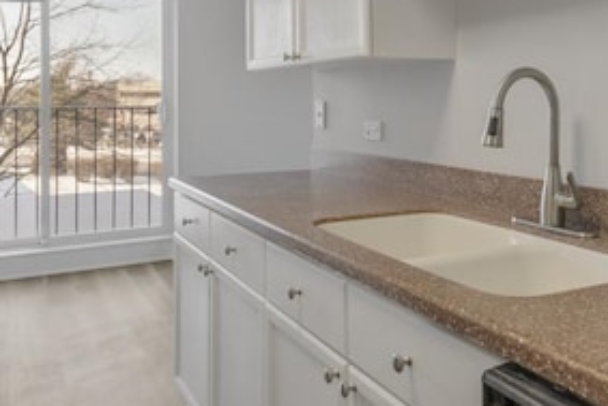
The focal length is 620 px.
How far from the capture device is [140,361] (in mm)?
3119

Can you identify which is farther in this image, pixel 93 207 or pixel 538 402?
pixel 93 207

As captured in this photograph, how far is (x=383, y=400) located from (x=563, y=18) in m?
1.06

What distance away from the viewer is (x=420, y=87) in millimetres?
2150

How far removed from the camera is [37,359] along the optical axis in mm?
3190

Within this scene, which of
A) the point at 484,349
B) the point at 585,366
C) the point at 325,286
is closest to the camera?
the point at 585,366

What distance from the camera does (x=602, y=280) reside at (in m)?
1.29

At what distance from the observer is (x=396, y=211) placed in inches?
70.5

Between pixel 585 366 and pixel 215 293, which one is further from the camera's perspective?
pixel 215 293

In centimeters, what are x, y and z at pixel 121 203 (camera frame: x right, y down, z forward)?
(-145, -3, 514)

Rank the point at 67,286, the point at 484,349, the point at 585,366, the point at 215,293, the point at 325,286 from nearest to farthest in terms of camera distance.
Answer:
the point at 585,366 < the point at 484,349 < the point at 325,286 < the point at 215,293 < the point at 67,286

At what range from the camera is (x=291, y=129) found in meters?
5.30

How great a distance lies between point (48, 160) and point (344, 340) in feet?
12.7

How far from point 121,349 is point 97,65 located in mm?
2332

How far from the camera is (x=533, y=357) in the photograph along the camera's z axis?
781mm

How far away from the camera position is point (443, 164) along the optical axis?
205 cm

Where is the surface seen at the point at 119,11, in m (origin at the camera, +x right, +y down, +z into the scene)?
(-1.39, -1.46, 4.66)

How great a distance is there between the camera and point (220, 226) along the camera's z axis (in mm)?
1982

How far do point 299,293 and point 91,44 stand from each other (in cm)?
381

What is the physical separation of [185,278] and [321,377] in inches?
43.5

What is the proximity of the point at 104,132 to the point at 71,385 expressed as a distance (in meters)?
2.46

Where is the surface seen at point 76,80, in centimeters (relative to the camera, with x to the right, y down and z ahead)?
(-167, -93, 464)

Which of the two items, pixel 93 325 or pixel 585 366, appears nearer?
pixel 585 366
